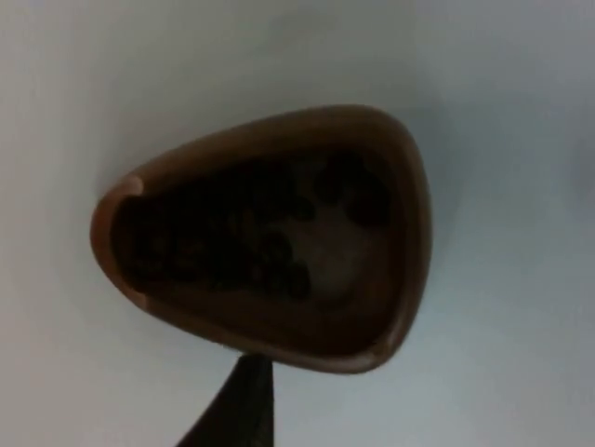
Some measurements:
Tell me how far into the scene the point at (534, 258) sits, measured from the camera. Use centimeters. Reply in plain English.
The camera is separated from the point at (534, 258) by 18.2 centimetres.

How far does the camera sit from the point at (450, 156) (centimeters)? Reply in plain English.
The z-distance from the camera to the point at (450, 156) is 17.7 centimetres.

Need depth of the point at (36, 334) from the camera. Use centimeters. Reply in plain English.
From the lens, the point at (36, 334) is about 19.1 centimetres away.

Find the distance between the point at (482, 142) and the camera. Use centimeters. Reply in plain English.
From the lens, the point at (482, 142) is about 17.6 centimetres away.

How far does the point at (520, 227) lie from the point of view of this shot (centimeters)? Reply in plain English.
The photo places the point at (520, 227) at a depth of 18.1 centimetres.

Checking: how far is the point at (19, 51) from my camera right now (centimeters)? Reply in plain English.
The camera is separated from the point at (19, 51) by 17.3 centimetres.

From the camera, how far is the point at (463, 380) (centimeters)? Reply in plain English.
By my estimate, the point at (463, 380) is 19.1 centimetres from the camera.

